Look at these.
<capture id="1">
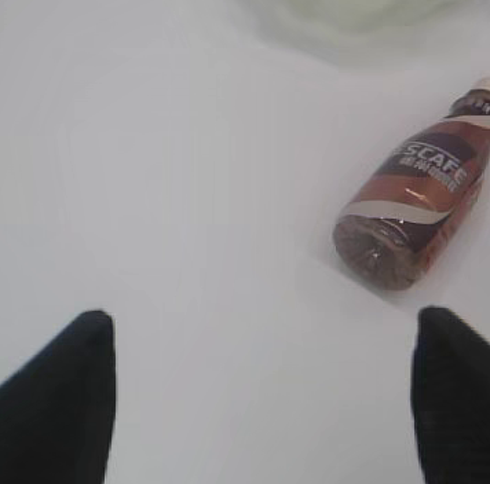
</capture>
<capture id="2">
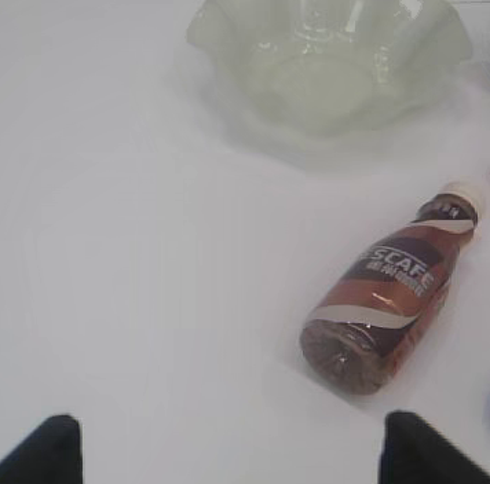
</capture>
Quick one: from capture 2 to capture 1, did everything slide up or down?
up
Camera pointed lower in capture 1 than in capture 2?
yes
